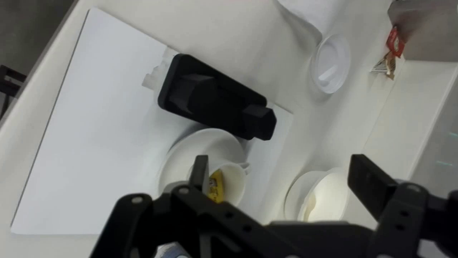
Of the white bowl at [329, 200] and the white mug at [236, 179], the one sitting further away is the white bowl.
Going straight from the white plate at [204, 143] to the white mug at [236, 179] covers 0.055 m.
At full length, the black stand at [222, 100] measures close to 0.135 m.
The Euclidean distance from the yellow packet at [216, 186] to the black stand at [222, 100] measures 0.098 m.
